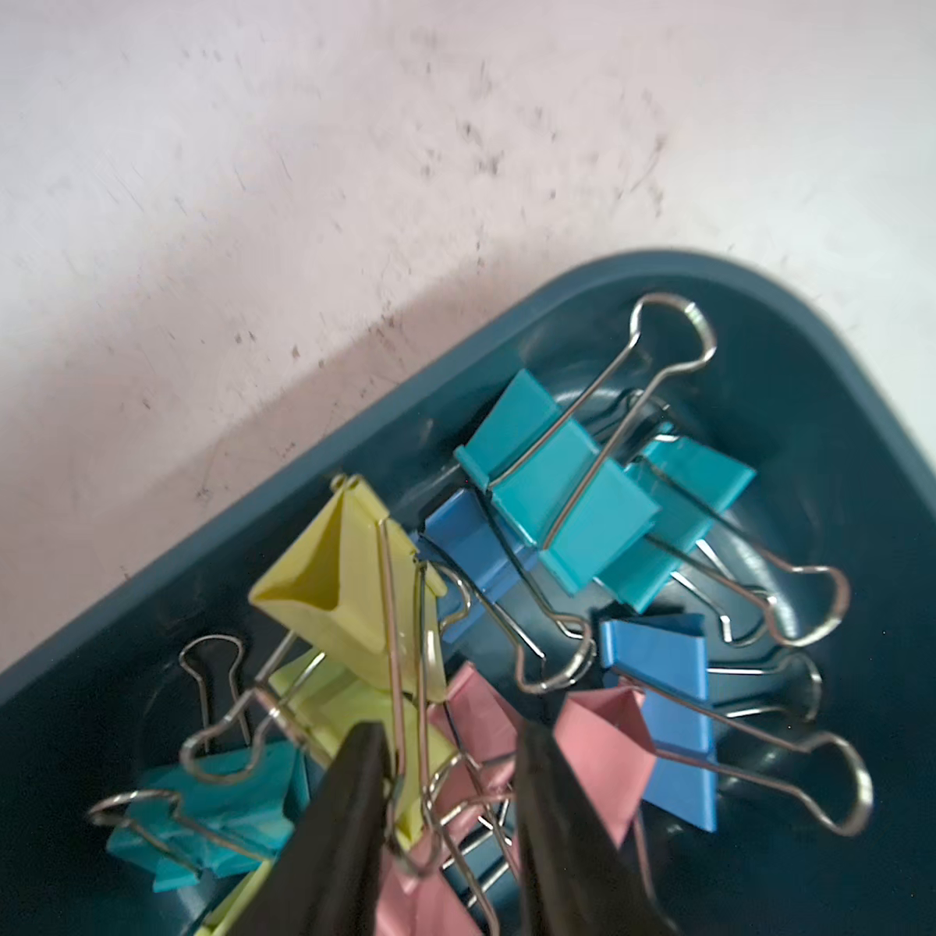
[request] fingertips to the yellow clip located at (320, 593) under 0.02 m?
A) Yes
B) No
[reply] B) No
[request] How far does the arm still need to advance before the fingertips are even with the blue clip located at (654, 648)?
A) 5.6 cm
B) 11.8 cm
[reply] A) 5.6 cm
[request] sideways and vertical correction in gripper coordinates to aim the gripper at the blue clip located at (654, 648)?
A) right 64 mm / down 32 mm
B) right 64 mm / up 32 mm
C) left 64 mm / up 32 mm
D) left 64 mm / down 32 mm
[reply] A) right 64 mm / down 32 mm
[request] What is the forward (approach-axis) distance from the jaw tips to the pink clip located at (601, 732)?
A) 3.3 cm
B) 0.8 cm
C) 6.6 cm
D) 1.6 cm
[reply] A) 3.3 cm
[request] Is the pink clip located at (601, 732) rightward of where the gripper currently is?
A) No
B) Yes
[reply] B) Yes
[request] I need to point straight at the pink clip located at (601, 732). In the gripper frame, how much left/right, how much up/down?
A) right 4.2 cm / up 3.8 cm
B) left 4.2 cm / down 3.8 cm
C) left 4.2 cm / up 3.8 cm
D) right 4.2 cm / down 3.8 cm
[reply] D) right 4.2 cm / down 3.8 cm
